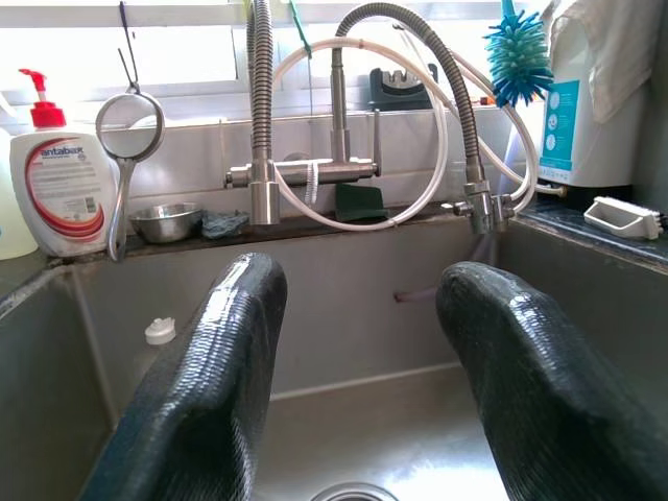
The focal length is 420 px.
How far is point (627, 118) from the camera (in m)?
0.458
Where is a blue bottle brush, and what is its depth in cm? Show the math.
Pixel: (519, 53)
Endpoints: (488, 57), (545, 47)
Apparent size = √((545 - 488)² + (57 - 47)²) = 58 px
True size ≈ 5.5 cm
Depth = focal length · true size / apparent size = 420 · 5.5 / 58 = 39.8 cm
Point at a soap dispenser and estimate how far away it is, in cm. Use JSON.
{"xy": [57, 184], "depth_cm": 43.6}
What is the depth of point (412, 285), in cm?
55.4
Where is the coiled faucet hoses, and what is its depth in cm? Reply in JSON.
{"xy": [337, 88], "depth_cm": 48.3}
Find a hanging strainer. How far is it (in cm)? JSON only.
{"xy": [132, 132], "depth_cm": 47.8}
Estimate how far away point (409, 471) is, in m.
0.445
